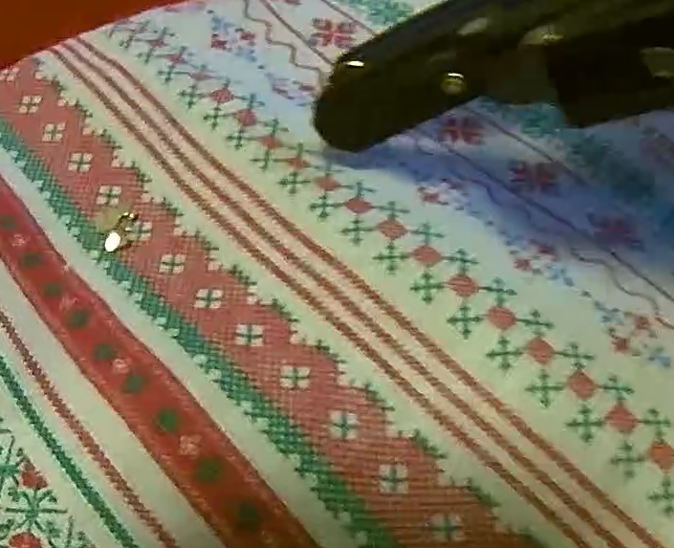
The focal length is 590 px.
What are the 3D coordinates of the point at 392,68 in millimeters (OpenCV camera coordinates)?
(12, -48, 150)

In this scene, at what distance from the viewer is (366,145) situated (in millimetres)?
169

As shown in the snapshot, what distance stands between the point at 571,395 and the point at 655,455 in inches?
0.96

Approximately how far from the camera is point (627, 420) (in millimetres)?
141

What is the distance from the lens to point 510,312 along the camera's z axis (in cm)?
15.7

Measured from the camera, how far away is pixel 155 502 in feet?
0.41

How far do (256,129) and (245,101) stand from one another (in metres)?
0.01

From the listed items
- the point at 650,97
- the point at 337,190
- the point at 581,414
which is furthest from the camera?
the point at 337,190

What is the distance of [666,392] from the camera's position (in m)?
0.15

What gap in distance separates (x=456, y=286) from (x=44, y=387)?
0.10 metres

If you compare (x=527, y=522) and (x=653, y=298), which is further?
(x=653, y=298)

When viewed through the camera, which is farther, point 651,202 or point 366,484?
point 651,202

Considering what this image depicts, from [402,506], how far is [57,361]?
0.08 m

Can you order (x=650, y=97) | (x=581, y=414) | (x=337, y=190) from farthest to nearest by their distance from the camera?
1. (x=337, y=190)
2. (x=581, y=414)
3. (x=650, y=97)

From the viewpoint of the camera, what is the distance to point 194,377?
143 millimetres

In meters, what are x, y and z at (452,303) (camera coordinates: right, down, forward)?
(0.027, 0.007, 0.157)

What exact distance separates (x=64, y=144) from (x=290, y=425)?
108mm

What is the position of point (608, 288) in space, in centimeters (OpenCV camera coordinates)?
(7.0, 0.2, 16.4)

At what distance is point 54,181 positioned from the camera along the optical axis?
174 millimetres

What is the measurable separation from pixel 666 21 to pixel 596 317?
3.10 inches

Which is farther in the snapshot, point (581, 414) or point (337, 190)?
point (337, 190)

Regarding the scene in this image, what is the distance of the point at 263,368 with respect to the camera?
145mm

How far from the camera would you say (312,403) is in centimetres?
14.0
